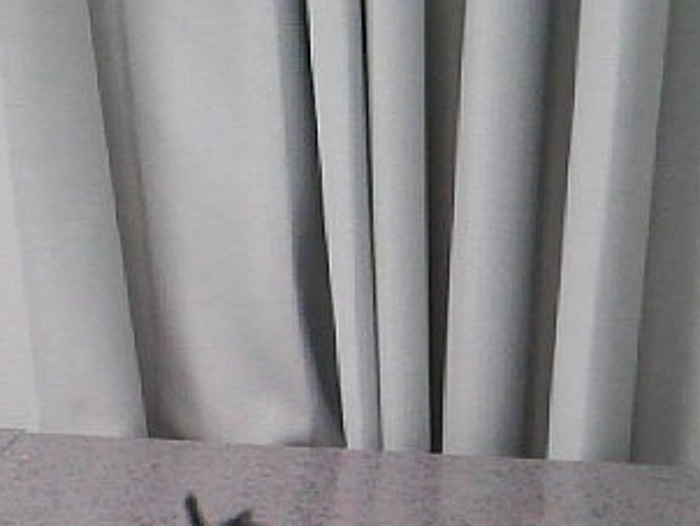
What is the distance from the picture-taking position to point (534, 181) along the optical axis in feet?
2.126

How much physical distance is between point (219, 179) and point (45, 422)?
175 mm

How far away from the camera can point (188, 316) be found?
26.55 inches

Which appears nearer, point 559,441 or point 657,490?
point 657,490

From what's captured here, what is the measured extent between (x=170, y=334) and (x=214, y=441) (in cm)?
7.1

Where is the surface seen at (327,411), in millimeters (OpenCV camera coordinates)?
(-13, 87, 668)

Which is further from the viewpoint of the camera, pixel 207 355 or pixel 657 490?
pixel 207 355

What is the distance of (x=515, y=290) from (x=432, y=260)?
4.9 centimetres

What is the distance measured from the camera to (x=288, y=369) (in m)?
0.668

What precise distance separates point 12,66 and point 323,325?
0.228 m

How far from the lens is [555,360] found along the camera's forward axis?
649 mm

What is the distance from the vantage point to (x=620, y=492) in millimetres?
589

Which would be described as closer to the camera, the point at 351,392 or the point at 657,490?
the point at 657,490

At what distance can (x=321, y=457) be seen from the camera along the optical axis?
618 mm

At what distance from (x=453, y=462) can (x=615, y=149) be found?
186 mm

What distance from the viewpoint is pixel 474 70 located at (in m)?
0.629

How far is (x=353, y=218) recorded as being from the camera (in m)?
0.628

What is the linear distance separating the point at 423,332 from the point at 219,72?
186mm

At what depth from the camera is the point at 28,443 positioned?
616mm

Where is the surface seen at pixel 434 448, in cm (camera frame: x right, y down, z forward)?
(4.9, 10.8, 66.7)

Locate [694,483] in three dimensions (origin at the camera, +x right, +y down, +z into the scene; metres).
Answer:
(0.175, 0.113, 0.605)
